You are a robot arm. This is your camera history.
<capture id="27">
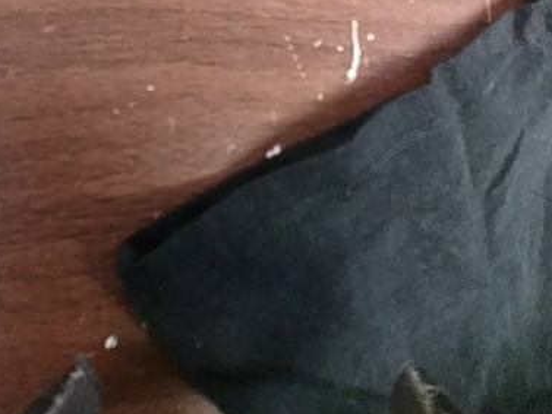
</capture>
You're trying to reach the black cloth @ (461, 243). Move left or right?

Right.

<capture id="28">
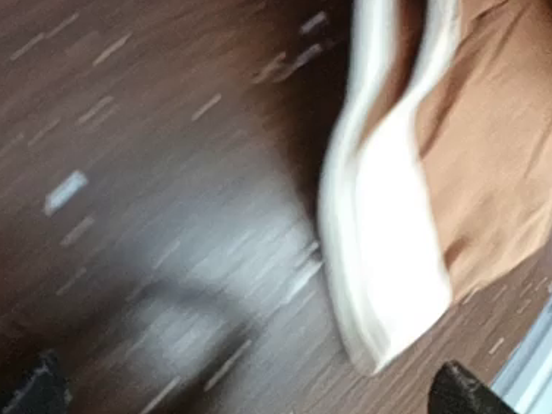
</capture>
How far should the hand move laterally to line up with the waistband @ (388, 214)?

About 4.2 centimetres to the right.

